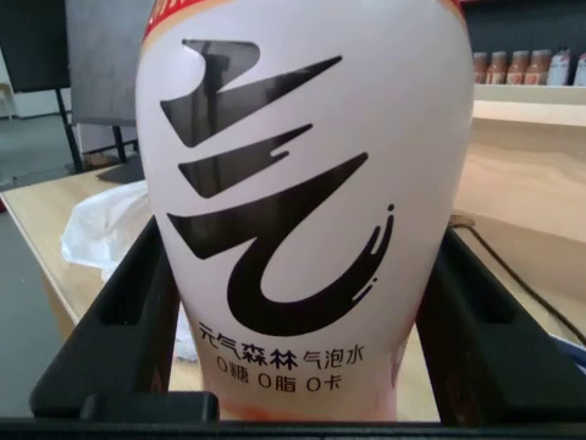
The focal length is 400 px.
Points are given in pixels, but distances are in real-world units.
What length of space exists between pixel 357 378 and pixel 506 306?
0.115ft

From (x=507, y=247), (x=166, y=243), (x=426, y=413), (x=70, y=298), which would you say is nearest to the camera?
(x=166, y=243)

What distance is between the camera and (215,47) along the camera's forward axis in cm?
6.2

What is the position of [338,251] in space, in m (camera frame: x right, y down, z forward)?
(0.008, 0.006, 0.074)

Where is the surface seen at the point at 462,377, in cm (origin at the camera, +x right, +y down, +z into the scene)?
(3.3, 3.1, 8.1)

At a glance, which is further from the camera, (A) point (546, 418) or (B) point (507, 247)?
(B) point (507, 247)

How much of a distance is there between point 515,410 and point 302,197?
1.90 inches

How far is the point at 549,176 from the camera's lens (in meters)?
0.518

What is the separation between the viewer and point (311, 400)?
0.295ft

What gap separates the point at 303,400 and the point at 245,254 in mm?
39

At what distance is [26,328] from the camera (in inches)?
72.25

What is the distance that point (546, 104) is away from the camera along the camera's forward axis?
393 mm

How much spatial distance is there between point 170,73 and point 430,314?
0.079 meters

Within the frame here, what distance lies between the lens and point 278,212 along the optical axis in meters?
0.070

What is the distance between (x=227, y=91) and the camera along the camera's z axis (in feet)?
0.206

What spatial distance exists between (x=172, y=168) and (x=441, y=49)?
0.166ft

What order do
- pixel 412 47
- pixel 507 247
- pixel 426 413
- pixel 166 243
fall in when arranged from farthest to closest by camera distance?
pixel 507 247
pixel 426 413
pixel 166 243
pixel 412 47

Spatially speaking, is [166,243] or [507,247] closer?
[166,243]

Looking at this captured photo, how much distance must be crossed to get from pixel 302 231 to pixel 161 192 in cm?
2.9

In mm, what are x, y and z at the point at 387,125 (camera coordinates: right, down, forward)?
(15, -15, 66)

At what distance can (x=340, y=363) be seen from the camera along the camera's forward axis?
87mm

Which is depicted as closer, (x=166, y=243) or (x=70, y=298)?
(x=166, y=243)

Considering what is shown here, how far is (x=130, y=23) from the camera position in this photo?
0.807 m
